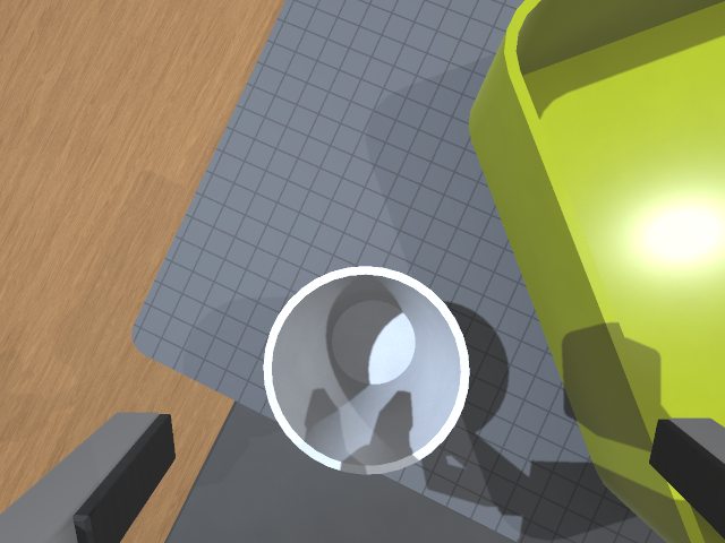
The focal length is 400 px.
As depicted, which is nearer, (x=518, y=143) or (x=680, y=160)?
(x=518, y=143)

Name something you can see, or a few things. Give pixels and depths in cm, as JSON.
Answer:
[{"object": "cup", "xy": [366, 370], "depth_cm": 21.5}]

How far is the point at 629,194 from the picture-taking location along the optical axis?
0.211m

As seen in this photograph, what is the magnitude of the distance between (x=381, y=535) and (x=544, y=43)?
265 mm

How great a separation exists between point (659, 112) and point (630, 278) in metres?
0.090

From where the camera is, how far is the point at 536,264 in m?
0.190

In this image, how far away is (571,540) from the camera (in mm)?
207

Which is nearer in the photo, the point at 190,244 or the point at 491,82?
the point at 491,82

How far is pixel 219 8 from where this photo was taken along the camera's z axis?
3.557 feet

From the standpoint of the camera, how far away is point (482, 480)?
0.695 ft

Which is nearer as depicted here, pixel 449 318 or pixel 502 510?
pixel 449 318

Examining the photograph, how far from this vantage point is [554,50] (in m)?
0.201

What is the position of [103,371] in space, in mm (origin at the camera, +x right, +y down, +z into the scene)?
(-686, 266, 1057)

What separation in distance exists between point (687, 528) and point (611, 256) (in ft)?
0.400

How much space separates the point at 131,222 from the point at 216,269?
1009 mm

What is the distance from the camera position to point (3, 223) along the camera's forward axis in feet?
3.597

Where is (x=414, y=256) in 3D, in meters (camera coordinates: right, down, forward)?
(0.028, -0.008, 0.220)

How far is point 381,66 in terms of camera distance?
22.6 centimetres
